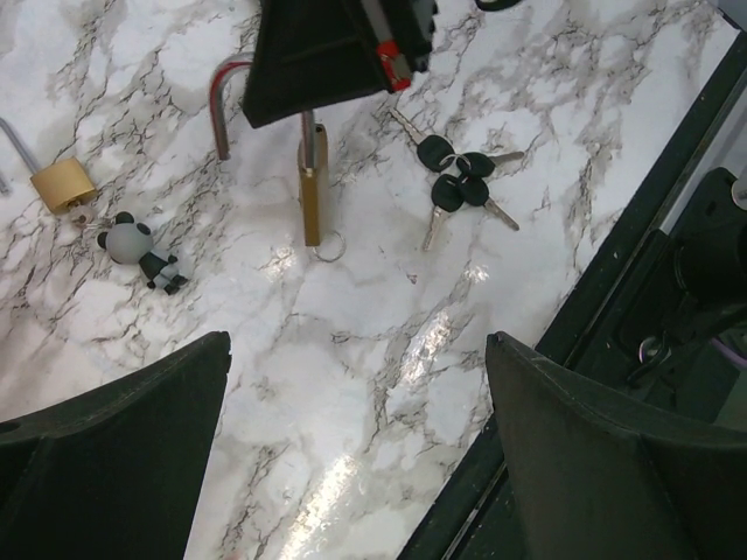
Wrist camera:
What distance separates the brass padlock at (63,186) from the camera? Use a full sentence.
The distance from the camera to the brass padlock at (63,186) is 28.6 cm.

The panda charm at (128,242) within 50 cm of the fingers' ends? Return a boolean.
true

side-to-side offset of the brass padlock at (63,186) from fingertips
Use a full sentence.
With respect to the gripper tips, the lateral displacement of the brass padlock at (63,186) is 19.1 cm left.

